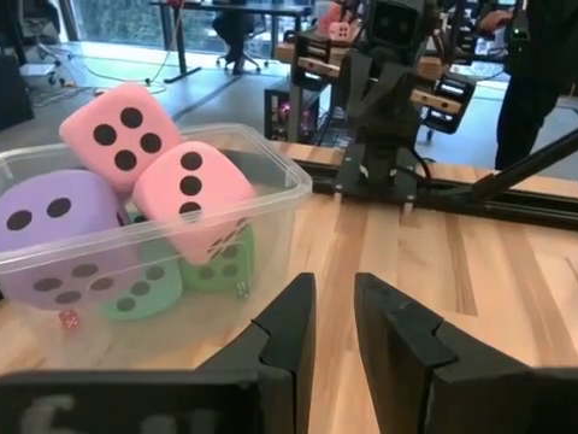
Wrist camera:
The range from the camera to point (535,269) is 0.47 m.
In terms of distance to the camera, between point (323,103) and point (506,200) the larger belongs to point (323,103).
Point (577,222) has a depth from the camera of 0.54 m.
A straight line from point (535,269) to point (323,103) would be 2.43 m long.
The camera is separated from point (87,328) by 0.31 m.
